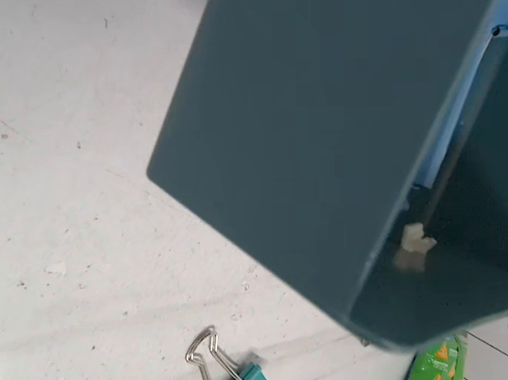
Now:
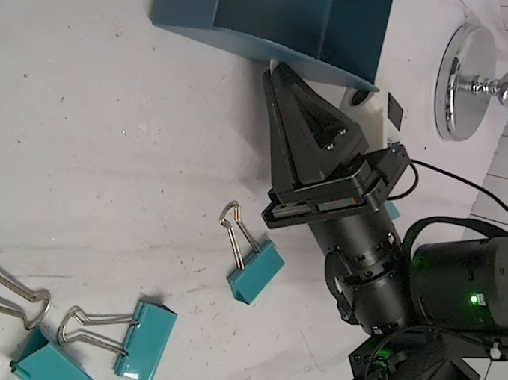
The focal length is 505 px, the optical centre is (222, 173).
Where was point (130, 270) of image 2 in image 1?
out of view
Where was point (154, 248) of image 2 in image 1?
out of view
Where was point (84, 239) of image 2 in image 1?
out of view
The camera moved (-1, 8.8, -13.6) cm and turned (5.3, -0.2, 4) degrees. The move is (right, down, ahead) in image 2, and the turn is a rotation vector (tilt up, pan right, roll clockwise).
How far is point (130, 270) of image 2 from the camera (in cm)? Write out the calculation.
In image 1: out of view, so can't triangulate
Depth: about 35.5 cm
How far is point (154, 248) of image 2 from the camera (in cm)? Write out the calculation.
In image 1: out of view, so can't triangulate
Depth: about 36.7 cm
